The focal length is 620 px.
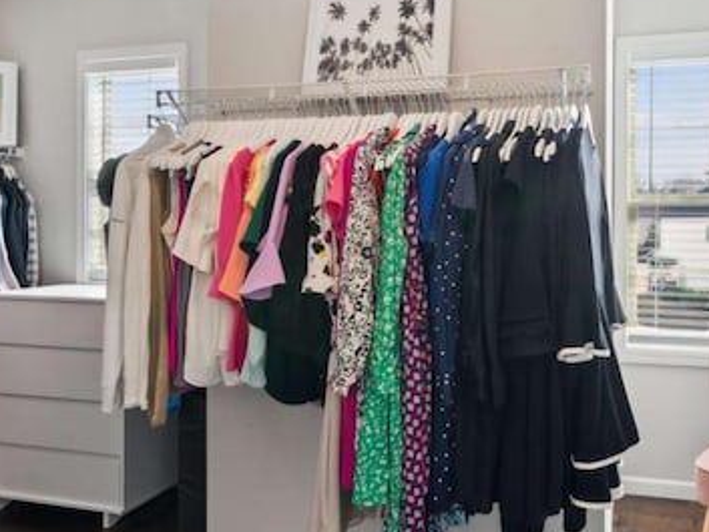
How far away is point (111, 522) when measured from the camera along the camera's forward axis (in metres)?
3.10

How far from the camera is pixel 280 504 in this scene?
238 cm

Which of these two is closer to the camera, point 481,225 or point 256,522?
point 481,225

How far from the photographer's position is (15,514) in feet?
10.8

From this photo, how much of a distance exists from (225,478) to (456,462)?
1123 mm

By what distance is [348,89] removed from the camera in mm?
2146

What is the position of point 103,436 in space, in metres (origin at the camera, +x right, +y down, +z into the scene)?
(-1.08, 0.75, 3.03)

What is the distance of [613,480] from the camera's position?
1537mm

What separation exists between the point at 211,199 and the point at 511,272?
972 mm

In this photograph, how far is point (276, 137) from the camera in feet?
6.86

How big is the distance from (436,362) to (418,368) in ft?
0.20

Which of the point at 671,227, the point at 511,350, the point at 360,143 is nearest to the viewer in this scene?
the point at 511,350

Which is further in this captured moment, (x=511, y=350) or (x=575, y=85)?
(x=575, y=85)

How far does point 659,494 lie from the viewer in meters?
2.96

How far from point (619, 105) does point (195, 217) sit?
2141mm

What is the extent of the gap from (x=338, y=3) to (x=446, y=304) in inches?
47.6

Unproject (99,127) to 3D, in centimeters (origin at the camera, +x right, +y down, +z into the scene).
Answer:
(-142, -80, 384)

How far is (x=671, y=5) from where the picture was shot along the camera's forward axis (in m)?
2.80

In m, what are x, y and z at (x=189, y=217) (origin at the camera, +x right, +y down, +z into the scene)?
(-0.49, -0.15, 2.03)

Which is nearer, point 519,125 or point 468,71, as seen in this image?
point 519,125

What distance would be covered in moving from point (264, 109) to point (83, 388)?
156 cm

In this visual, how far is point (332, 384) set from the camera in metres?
1.80

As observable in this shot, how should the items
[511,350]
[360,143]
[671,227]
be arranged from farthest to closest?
[671,227], [360,143], [511,350]
